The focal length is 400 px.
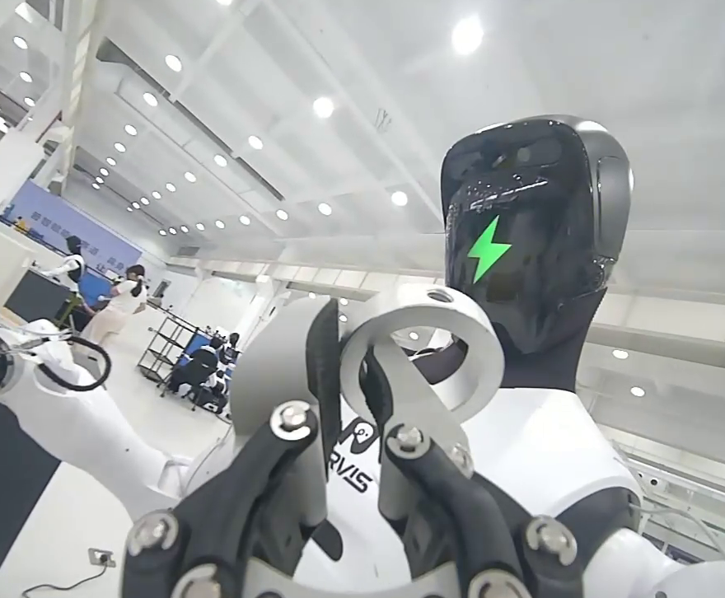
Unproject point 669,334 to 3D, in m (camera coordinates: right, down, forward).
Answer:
(4.591, 0.525, 5.812)

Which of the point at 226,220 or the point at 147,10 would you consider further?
the point at 226,220

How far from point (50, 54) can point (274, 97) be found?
3614 millimetres

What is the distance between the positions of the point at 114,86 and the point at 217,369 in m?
5.390

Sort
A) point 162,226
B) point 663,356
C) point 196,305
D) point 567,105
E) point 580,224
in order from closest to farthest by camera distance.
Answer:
1. point 580,224
2. point 567,105
3. point 663,356
4. point 196,305
5. point 162,226

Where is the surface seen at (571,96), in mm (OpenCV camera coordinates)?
(2300, -2227, 4499)

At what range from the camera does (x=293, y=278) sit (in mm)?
8389

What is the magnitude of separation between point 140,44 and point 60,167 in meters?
2.709

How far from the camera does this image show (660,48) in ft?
12.450

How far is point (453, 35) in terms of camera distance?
448.0 cm

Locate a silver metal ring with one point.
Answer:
(472, 360)

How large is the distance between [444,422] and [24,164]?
26.838ft

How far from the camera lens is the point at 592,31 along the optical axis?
155.37 inches

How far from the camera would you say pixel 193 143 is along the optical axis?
24.760 feet

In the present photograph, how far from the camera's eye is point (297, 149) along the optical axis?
6846 millimetres

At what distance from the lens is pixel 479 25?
14.099 ft

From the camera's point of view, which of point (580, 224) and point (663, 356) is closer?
point (580, 224)

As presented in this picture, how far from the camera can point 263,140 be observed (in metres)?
6.947
